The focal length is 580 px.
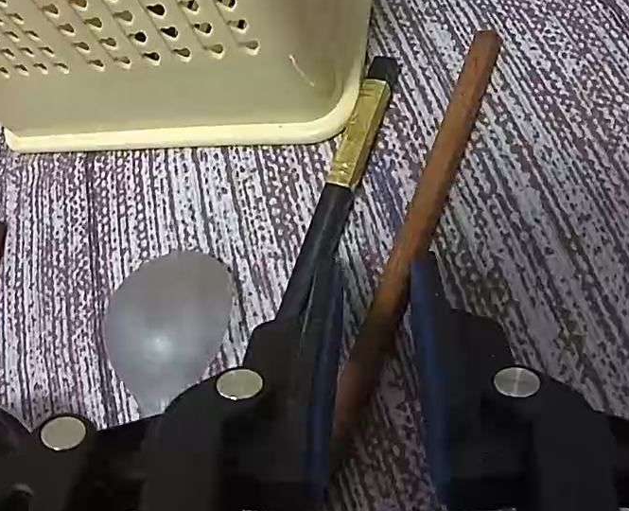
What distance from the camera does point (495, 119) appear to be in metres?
0.141

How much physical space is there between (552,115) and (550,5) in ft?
0.128

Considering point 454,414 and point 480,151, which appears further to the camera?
point 480,151

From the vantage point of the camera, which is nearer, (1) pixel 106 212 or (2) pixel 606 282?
(2) pixel 606 282

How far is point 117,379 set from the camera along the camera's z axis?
0.145 m

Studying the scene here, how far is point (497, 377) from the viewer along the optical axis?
0.083m

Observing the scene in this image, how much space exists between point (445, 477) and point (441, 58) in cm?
11.8

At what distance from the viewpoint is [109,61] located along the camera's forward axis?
0.134m

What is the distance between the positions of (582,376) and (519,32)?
0.316 feet

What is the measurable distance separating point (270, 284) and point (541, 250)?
64mm

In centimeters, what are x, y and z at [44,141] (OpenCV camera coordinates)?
(-9.2, -3.4, 18.0)

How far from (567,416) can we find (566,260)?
5.8 centimetres

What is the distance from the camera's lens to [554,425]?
73 mm

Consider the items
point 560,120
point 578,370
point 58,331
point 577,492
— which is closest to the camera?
point 577,492

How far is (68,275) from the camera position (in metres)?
0.162

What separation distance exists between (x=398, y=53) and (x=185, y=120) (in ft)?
0.209

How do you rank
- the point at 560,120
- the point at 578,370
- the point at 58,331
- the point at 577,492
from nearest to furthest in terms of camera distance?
the point at 577,492 → the point at 578,370 → the point at 560,120 → the point at 58,331

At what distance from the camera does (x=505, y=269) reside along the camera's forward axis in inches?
5.01

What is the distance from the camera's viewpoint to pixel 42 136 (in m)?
0.181

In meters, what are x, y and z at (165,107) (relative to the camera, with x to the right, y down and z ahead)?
(-0.041, -0.039, 0.153)

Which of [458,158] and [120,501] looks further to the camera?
[458,158]

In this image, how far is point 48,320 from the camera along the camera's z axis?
0.520 ft

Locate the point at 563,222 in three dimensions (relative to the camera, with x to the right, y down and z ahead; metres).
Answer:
(0.057, -0.006, 0.126)
